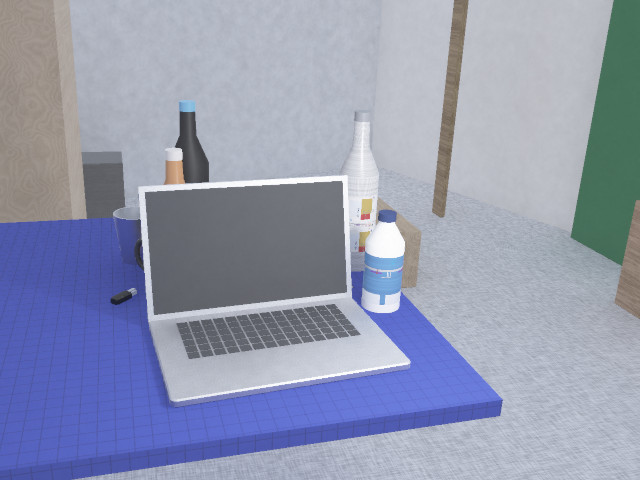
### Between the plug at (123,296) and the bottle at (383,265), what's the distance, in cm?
43.6 cm.

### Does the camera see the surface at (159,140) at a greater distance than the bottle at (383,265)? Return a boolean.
True

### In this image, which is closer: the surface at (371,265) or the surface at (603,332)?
The surface at (371,265).

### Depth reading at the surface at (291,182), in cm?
111.4 cm.

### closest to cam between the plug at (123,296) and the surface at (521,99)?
The plug at (123,296).

